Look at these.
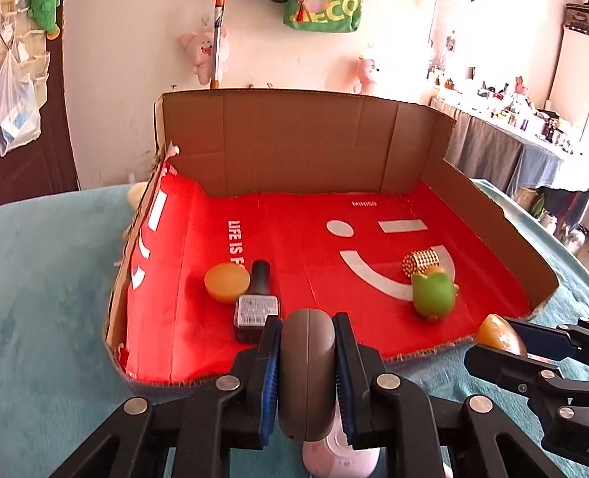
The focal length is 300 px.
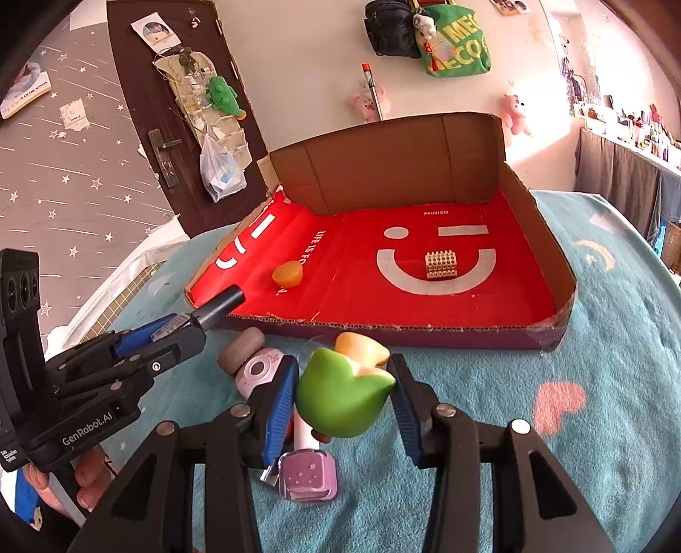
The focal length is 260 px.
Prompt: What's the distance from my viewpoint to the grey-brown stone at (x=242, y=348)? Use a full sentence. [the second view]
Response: The picture puts the grey-brown stone at (x=242, y=348) at a depth of 8.1 in.

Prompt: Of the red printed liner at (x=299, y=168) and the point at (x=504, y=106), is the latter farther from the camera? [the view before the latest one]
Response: Yes

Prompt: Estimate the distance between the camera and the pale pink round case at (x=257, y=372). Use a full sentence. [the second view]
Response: The depth of the pale pink round case at (x=257, y=372) is 7.8 in.

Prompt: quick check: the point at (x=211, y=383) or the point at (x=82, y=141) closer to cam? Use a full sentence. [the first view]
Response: The nearer to the camera, of the point at (x=211, y=383) and the point at (x=82, y=141), is the point at (x=211, y=383).

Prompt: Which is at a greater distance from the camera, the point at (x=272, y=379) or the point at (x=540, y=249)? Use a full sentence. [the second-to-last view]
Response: Measured from the camera, the farther of the point at (x=272, y=379) and the point at (x=540, y=249) is the point at (x=540, y=249).

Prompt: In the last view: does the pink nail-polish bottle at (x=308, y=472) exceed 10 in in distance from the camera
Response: No

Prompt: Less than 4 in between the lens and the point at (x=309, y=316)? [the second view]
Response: No

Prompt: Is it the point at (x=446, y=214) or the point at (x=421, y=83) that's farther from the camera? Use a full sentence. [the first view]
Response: Between the point at (x=446, y=214) and the point at (x=421, y=83), the greater distance from the camera belongs to the point at (x=421, y=83).

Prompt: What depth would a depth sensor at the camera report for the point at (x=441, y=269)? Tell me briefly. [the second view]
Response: The point at (x=441, y=269) sits 9.3 in from the camera.

